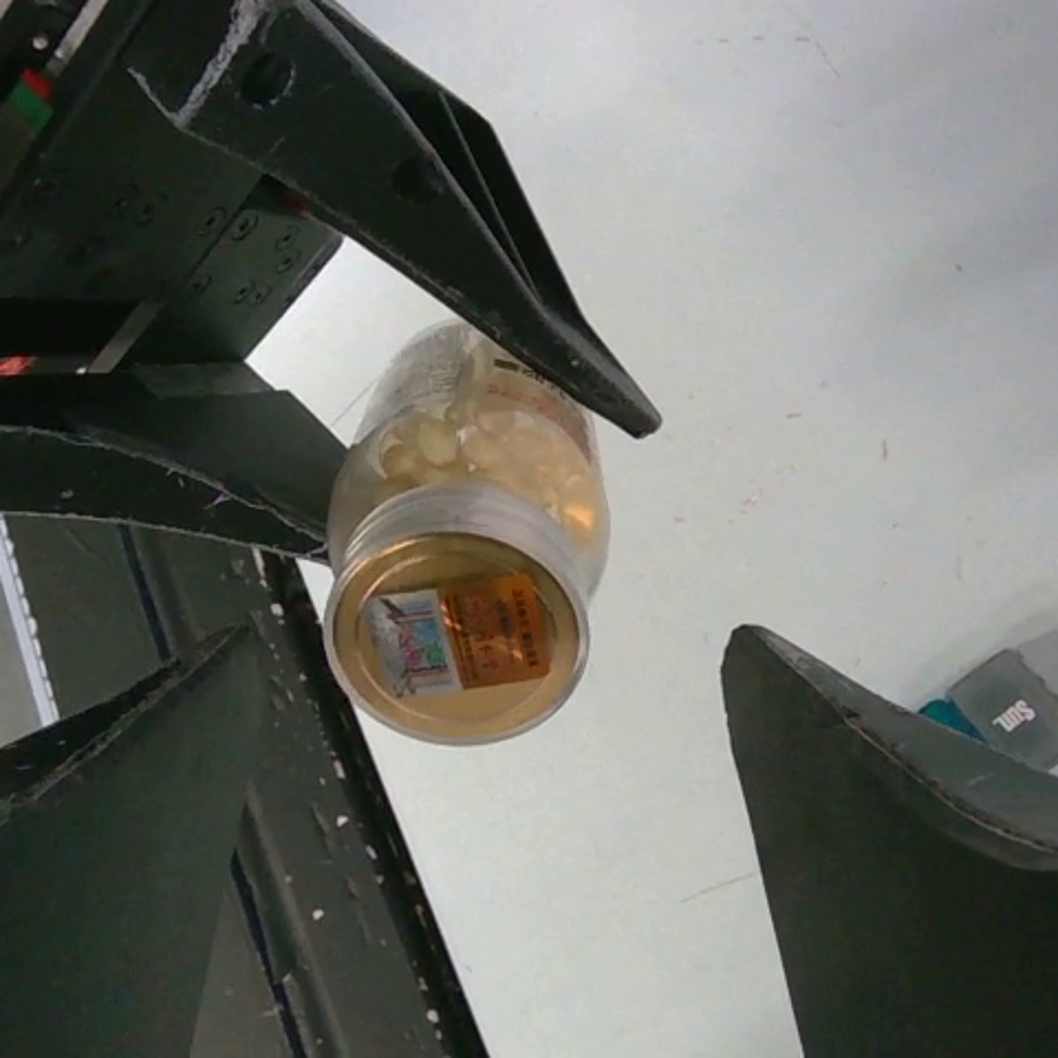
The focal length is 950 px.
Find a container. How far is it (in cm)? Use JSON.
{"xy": [470, 512], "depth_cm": 13.4}
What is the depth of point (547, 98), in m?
0.446
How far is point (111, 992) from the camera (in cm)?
8.9
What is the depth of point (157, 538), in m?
0.446
